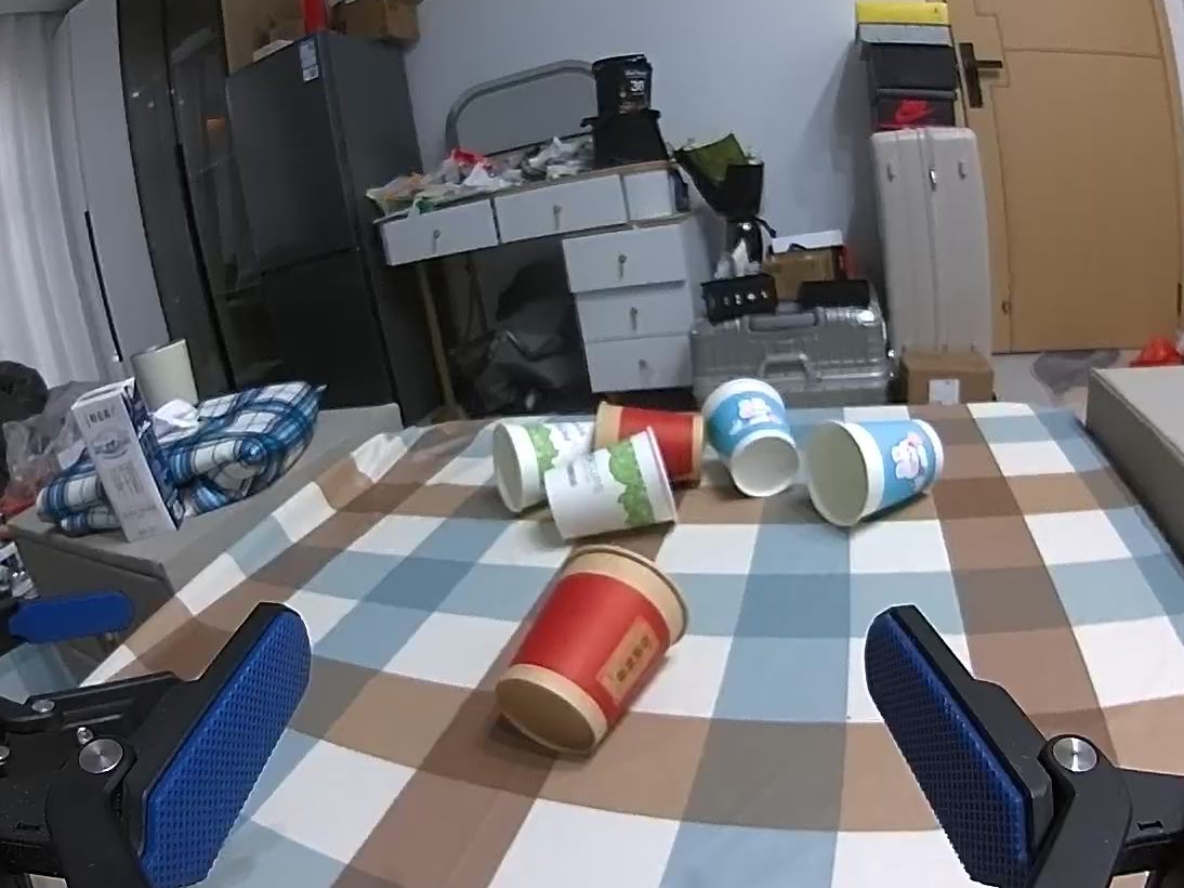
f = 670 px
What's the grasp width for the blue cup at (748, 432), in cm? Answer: 6
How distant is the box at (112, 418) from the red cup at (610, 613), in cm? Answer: 42
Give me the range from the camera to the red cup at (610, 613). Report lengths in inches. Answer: 11
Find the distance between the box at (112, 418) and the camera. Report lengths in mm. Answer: 433
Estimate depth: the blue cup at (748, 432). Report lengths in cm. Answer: 48
